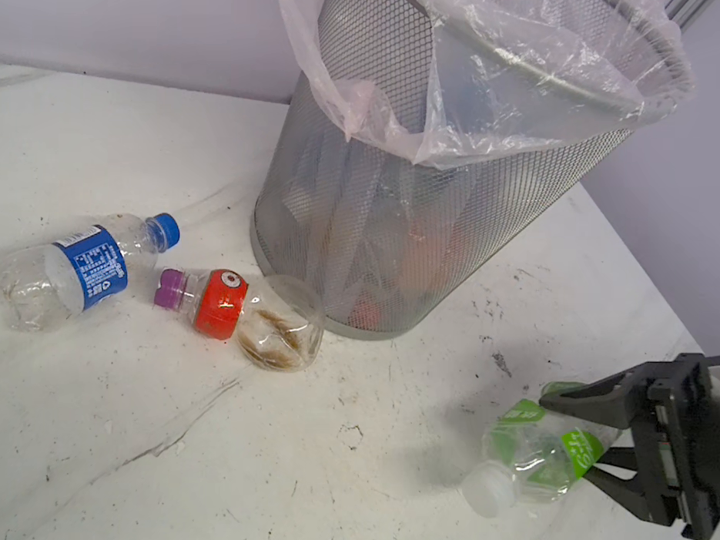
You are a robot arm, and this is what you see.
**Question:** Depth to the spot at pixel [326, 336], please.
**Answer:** It's 50.7 cm away.

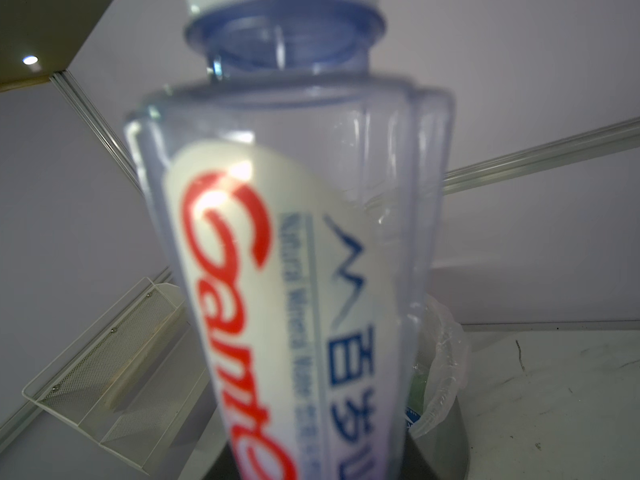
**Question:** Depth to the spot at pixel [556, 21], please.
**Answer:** It's 35.9 cm away.

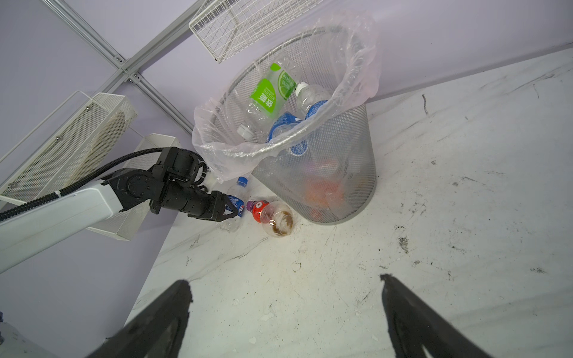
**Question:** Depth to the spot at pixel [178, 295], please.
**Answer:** It's 8.7 cm away.

